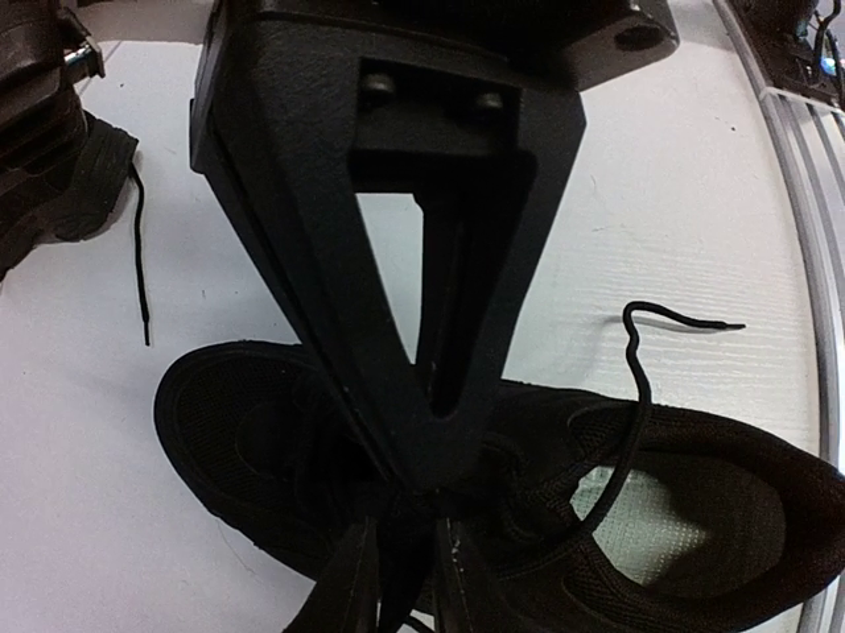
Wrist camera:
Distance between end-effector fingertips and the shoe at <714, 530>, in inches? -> 4.7in
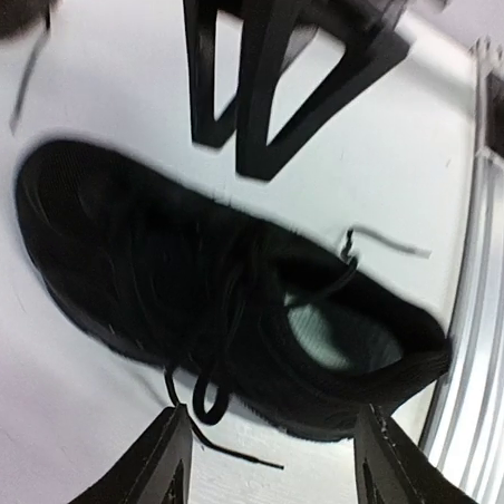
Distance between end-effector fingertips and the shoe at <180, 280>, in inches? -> 3.7in
